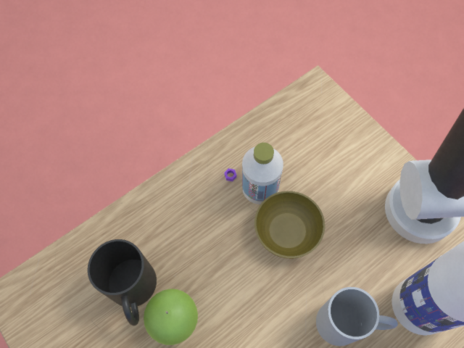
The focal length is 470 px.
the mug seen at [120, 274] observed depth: 30in
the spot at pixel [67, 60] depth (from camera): 74in
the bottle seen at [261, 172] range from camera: 28in
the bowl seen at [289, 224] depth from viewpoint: 31in
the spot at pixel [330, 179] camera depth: 32in
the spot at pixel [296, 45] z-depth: 74in
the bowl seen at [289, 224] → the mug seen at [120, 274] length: 11in
